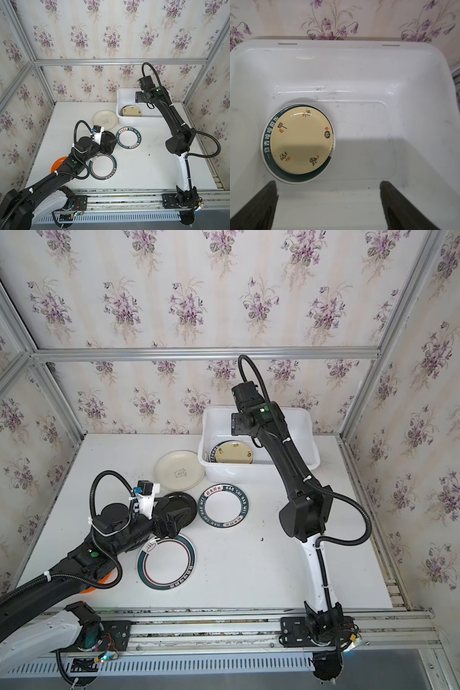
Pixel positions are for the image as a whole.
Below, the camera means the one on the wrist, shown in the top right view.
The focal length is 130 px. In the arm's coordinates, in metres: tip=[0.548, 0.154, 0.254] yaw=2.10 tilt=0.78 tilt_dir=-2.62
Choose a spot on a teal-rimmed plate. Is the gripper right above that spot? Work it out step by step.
Teal-rimmed plate: at (266, 139)
Spot straight below the gripper: (324, 167)
Error right in the picture: about -0.147 m
Error up in the picture: about 0.061 m
Picture right, in the arm's axes = (cos(yaw), sin(yaw)) = (cos(2.10), sin(2.10)) = (-0.505, 0.863)
Picture up, in the arm's axes = (-sin(yaw), cos(yaw)) = (-0.863, -0.505)
Move = error right * picture right + error up * picture up = -0.147 * (-0.505, 0.863) + 0.061 * (-0.863, -0.505) = (0.022, -0.158) m
New position = tip + move = (0.548, 0.154) + (0.022, -0.158) = (0.570, -0.004) m
Distance to move = sqrt(0.022^2 + (-0.158)^2) = 0.160 m
Lined up (within 0.02 m)? 0.160 >= 0.02, so no
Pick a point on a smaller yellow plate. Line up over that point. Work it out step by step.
Smaller yellow plate: at (300, 139)
Spot straight below the gripper: (324, 167)
Error right in the picture: about -0.062 m
Error up in the picture: about 0.062 m
Picture right, in the arm's axes = (cos(yaw), sin(yaw)) = (cos(2.10), sin(2.10)) = (-0.505, 0.863)
Picture up, in the arm's axes = (-sin(yaw), cos(yaw)) = (-0.863, -0.505)
Move = error right * picture right + error up * picture up = -0.062 * (-0.505, 0.863) + 0.062 * (-0.863, -0.505) = (-0.022, -0.085) m
New position = tip + move = (0.548, 0.154) + (-0.022, -0.085) = (0.526, 0.069) m
Distance to move = sqrt((-0.022)^2 + (-0.085)^2) = 0.088 m
Lined up before the move (within 0.02 m)? 0.088 >= 0.02, so no
